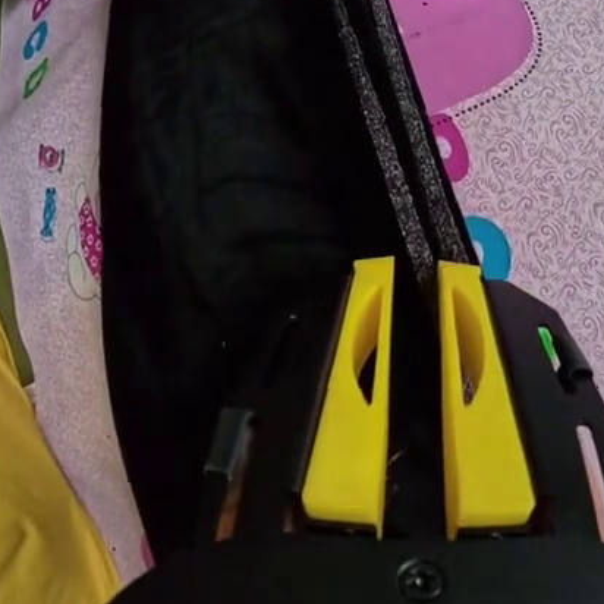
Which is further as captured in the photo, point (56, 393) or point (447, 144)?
point (56, 393)

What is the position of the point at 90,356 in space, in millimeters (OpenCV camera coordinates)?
(-185, 49, 343)

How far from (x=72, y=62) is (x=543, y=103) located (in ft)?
1.39

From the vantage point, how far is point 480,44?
0.19 meters

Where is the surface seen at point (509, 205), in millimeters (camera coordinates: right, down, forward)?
(108, -50, 193)

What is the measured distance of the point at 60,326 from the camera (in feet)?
1.19

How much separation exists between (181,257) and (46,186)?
0.22 meters

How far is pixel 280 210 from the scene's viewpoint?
233 mm

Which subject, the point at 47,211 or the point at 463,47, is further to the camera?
the point at 47,211

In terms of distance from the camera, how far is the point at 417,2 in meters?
0.21

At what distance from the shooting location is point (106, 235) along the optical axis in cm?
30.3

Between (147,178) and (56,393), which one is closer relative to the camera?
(147,178)

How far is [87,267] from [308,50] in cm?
25.0

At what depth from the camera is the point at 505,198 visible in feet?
0.64

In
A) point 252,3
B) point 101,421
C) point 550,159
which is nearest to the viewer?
point 550,159

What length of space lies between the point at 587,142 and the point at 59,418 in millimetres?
469

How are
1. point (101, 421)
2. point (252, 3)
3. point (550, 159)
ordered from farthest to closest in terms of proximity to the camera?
point (101, 421), point (252, 3), point (550, 159)

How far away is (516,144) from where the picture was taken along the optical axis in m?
0.19

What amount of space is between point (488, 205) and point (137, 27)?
12.19 inches

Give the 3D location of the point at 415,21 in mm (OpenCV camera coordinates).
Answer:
(61, -172, 208)

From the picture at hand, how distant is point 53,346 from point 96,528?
17.3 cm

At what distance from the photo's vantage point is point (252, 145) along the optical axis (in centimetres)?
24.1

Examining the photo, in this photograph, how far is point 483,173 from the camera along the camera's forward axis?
199 mm
